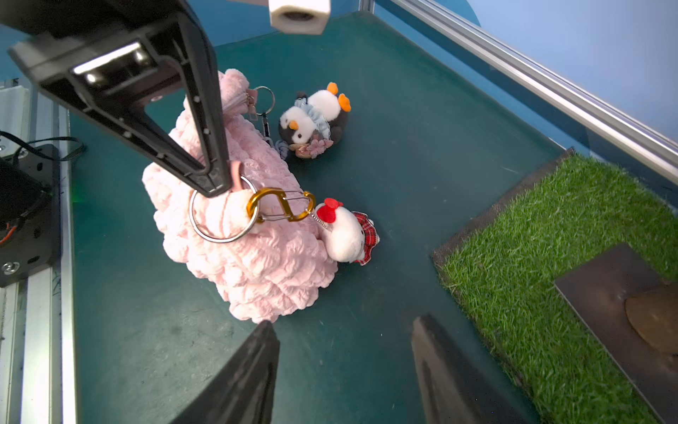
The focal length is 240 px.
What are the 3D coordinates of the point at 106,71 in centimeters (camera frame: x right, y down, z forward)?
(-10.2, -5.4, 10.4)

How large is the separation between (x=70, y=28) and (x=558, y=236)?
18.70 inches

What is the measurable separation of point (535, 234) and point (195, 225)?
39.6 centimetres

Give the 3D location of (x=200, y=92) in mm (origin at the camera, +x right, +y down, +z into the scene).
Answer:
(-70, -52, 121)

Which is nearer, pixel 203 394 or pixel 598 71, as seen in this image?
pixel 203 394

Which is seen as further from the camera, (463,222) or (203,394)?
(463,222)

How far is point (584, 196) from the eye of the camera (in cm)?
35.2

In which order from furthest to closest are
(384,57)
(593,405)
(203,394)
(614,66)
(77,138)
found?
(384,57)
(77,138)
(614,66)
(593,405)
(203,394)

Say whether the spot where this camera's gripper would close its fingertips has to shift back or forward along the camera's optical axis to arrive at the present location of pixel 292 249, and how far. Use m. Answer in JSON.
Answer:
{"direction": "forward", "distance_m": 0.101}

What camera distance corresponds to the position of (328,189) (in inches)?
14.11

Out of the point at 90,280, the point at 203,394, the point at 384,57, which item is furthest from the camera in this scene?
the point at 384,57

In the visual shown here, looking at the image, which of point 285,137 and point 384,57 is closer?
point 285,137

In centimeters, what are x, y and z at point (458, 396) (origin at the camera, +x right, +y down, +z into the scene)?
(3.1, 4.7, 6.2)

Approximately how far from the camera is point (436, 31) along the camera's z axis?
0.546 metres

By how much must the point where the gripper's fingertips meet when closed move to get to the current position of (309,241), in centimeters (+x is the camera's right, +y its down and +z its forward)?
(-2.7, -1.8, 11.8)

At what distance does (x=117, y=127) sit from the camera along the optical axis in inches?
4.68

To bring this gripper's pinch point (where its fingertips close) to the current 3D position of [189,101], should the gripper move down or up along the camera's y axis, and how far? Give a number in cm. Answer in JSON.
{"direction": "up", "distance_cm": 9.9}

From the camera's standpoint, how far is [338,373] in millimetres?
241

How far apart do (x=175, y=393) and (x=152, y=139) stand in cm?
23.3

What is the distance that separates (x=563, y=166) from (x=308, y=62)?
0.520m

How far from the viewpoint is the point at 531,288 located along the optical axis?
0.926 ft

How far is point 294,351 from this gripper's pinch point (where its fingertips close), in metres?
0.188

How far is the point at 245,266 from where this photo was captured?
17.8cm

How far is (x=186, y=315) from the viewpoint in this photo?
26.2cm

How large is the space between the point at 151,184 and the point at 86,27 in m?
0.107

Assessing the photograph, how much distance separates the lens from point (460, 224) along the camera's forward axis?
0.336 meters

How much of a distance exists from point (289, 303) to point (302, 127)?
22.1 centimetres
